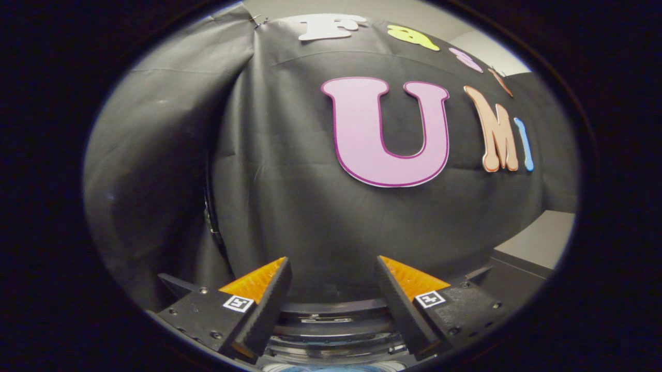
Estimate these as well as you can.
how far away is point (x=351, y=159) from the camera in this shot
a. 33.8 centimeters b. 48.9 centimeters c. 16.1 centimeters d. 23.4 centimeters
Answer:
a.
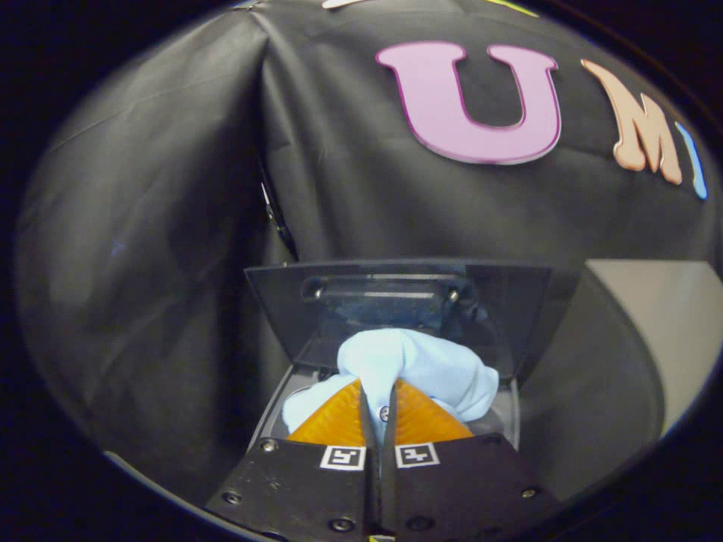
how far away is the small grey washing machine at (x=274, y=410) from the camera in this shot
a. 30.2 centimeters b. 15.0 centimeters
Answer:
a.
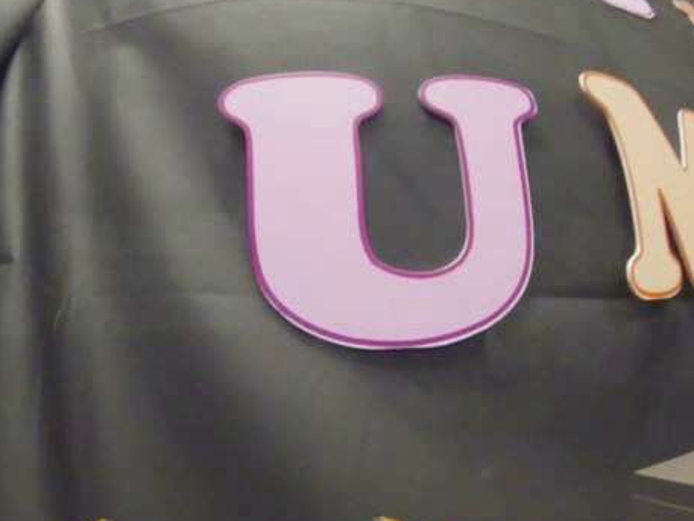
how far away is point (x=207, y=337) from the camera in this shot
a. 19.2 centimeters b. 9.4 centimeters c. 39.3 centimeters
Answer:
c.
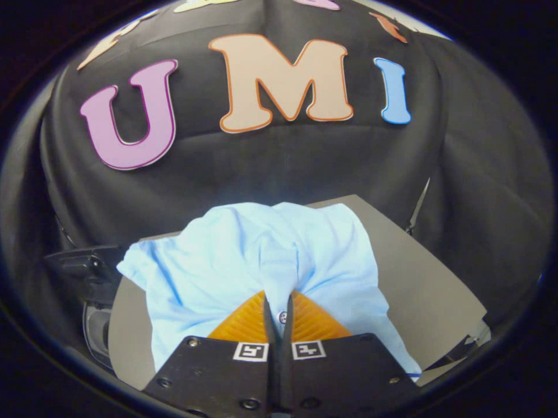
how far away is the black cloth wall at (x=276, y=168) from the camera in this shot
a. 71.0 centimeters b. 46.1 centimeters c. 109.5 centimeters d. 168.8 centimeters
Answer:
b.
